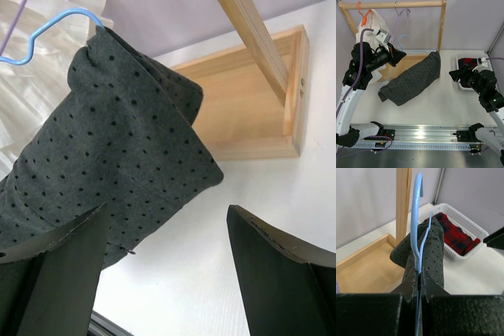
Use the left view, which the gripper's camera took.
**Figure out whether the skirt located at 103,147 or the spot at 119,243 is nearer the camera.**
the skirt located at 103,147

**Are the camera and the spot at 262,154 separated by more than 35 in? (yes/no)**
no

**Depth of the spot at 238,99 from the viewer?**
about 22.5 in

**Camera distance of the spot at 225,171?**
about 21.0 in

**distance camera the spot at 278,146**
about 17.1 in

**Now determine: the spot at 101,123 or the spot at 27,14, which is farther from the camera?**
the spot at 27,14

**Give an estimate of the distance between the spot at 27,14 and the skirt located at 103,147.**
about 16.9 in

